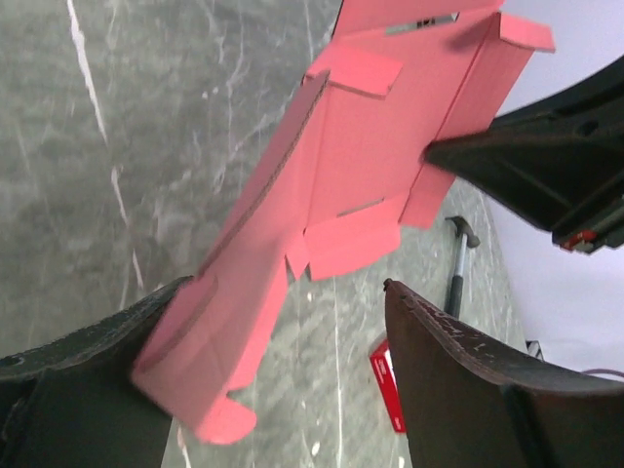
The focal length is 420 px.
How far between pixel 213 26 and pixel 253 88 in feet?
0.147

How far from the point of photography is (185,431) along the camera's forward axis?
198mm

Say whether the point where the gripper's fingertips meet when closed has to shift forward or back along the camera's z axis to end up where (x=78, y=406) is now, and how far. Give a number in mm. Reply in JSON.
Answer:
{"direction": "back", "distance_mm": 78}

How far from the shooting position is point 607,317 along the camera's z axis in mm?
645

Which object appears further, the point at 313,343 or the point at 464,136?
the point at 313,343

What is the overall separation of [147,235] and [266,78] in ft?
0.510

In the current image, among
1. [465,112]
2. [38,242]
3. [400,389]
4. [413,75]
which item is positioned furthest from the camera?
[465,112]

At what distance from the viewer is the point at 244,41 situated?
291mm

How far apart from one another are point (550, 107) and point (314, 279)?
171 mm

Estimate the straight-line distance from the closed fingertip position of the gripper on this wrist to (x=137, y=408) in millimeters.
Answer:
65

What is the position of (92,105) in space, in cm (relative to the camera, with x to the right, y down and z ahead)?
(-10.4, -6.0, 19.6)

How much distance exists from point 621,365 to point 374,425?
545 millimetres

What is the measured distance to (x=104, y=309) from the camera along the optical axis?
0.595 feet

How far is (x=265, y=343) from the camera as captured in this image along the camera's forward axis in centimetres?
24.4

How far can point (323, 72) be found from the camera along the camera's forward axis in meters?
0.161

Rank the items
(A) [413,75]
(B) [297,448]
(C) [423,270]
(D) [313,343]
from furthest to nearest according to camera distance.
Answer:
1. (C) [423,270]
2. (D) [313,343]
3. (B) [297,448]
4. (A) [413,75]

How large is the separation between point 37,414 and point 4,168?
0.461ft

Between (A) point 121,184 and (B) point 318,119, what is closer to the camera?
(B) point 318,119

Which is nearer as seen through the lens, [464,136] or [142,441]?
[142,441]

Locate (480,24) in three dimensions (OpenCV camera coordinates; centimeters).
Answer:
(6.9, -8.6, 17.3)

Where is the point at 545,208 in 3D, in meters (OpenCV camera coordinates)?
(0.127, -0.014, 0.229)

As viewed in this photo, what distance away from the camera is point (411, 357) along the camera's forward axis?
11.0 cm

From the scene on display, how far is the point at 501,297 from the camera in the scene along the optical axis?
617 millimetres

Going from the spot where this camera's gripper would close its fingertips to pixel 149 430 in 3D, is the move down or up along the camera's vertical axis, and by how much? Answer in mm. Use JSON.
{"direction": "down", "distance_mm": 31}

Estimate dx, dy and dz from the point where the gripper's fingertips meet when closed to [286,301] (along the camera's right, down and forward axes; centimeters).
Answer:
(-0.9, 2.5, 12.0)

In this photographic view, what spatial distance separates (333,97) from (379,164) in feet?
0.228

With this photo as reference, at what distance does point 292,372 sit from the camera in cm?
25.9
